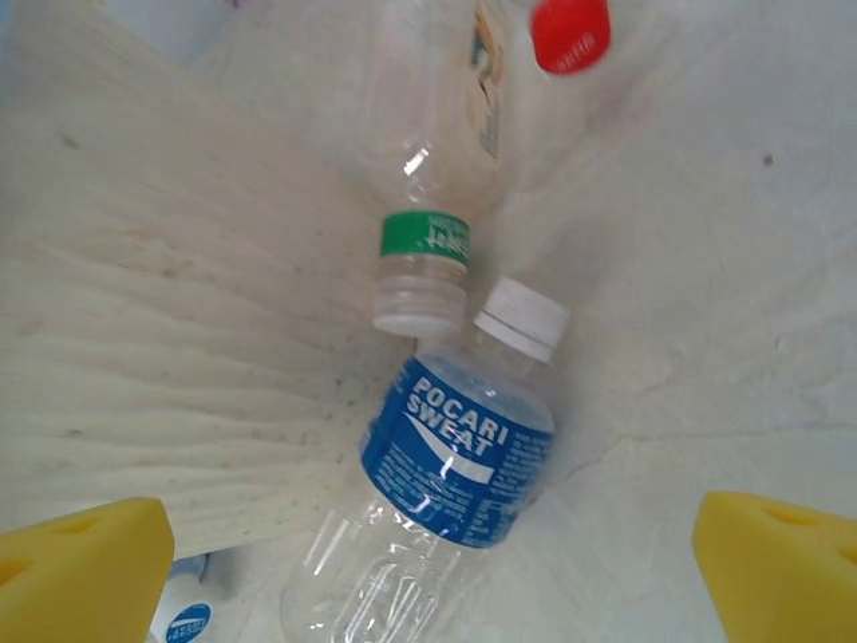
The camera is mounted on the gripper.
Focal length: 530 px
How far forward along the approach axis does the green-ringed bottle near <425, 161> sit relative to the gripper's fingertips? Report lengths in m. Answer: 0.171 m
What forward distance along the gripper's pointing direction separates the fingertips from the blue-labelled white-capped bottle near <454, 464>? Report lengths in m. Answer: 0.065 m
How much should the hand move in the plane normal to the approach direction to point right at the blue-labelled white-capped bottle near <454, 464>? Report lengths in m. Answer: 0.009 m right; 0.044 m down
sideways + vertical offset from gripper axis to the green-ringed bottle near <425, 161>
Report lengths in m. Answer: 0.001 m left; 0.034 m up
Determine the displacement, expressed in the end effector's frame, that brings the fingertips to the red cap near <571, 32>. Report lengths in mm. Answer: 55 mm right; 84 mm up; 163 mm forward
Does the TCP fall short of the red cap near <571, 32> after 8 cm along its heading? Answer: yes
